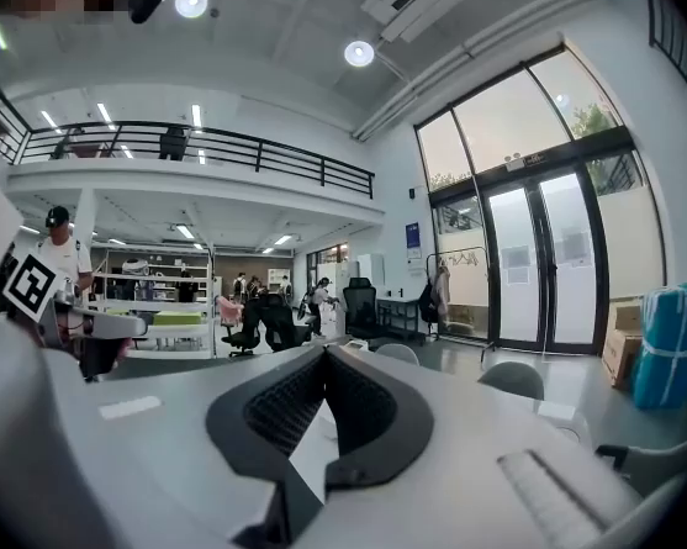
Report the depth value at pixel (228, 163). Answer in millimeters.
Estimated at 2341 millimeters.
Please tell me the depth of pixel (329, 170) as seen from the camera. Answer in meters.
It's 3.358 meters away.
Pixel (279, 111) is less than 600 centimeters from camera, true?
yes
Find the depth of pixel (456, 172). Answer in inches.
The camera is 103.8 inches from pixel (456, 172).
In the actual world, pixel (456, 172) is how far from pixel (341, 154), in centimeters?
Looks like 236.0 centimeters.
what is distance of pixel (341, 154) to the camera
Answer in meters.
Depth: 3.539 meters.
